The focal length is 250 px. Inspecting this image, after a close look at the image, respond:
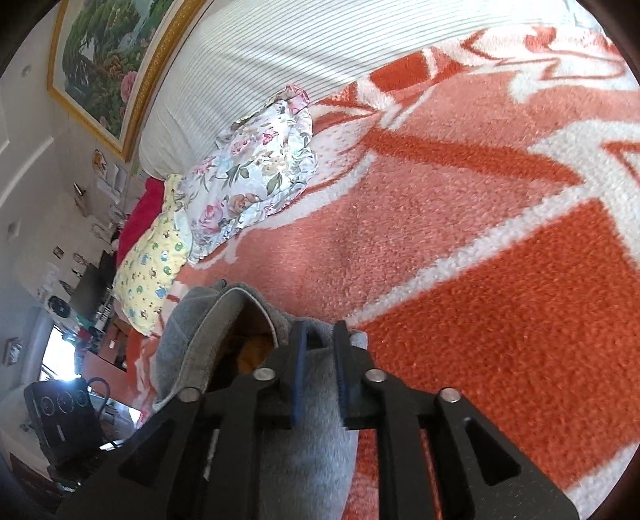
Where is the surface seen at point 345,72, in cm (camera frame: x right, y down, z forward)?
(5.5, -37.9, 37.8)

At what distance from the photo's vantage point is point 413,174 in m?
0.23

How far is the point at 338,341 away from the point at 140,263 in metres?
0.74

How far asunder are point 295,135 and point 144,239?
0.63 meters

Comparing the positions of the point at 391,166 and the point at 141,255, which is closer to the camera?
the point at 391,166

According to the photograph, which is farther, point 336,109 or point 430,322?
point 336,109

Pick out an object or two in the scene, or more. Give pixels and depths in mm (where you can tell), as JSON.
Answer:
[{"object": "yellow patterned pillow", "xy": [148, 272], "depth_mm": 591}, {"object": "floral pillow", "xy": [256, 172], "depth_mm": 439}, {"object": "grey pants", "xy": [308, 440]}, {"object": "open cuff", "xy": [224, 320], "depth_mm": 138}, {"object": "striped headboard", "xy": [280, 60], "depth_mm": 372}, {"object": "gold-framed painting", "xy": [104, 52]}]

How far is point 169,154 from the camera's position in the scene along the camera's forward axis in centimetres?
63.9

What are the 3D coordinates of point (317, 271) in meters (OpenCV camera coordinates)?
(-0.001, 0.008, 0.282)

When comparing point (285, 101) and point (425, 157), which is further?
point (285, 101)

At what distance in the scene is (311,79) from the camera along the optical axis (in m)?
0.40

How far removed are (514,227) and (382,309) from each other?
12.2 cm

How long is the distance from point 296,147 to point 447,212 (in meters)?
0.37

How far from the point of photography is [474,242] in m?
0.15

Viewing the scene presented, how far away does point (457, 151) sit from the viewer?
200mm

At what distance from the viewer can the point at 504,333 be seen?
0.11 meters

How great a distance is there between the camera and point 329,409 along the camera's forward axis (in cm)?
12.1

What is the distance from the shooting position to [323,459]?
0.353 ft
